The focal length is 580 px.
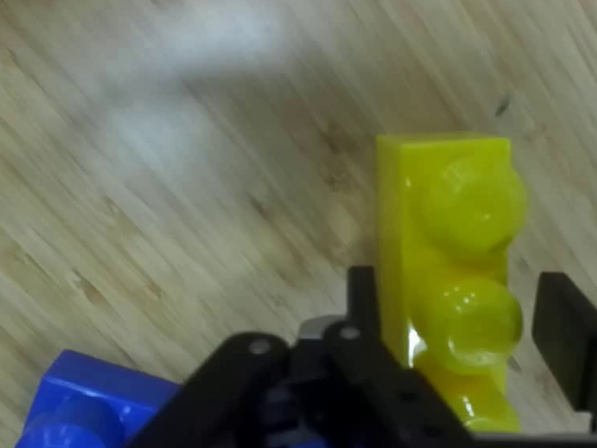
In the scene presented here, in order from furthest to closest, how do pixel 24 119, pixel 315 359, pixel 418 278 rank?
pixel 24 119 > pixel 418 278 > pixel 315 359

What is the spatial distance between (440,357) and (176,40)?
0.382 feet

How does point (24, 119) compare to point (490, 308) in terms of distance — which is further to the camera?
point (24, 119)

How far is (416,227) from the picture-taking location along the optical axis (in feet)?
0.478

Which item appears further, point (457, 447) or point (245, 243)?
point (245, 243)

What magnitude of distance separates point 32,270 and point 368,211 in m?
0.105

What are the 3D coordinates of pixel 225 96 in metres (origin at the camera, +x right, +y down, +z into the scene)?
(-0.022, -0.038, 0.179)

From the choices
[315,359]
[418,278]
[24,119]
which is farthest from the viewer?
[24,119]

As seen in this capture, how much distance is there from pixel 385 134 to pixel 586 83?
69 millimetres

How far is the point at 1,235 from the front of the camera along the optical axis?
185 millimetres

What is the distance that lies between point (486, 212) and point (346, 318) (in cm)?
4.3

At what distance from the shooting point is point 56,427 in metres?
0.166

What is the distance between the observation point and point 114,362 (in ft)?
0.639

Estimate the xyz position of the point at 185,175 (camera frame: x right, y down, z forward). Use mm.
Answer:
(-34, -15, 183)

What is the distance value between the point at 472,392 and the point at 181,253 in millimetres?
98

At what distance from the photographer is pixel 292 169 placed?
18.4 centimetres

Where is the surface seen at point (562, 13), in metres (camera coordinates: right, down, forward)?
(0.084, -0.067, 0.179)

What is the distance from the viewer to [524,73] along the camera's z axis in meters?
0.182

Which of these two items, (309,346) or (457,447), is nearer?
(457,447)

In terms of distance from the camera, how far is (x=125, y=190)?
0.183m

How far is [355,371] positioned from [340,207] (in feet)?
0.288

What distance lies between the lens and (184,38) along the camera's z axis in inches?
6.90

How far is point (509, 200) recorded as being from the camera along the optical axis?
0.138m
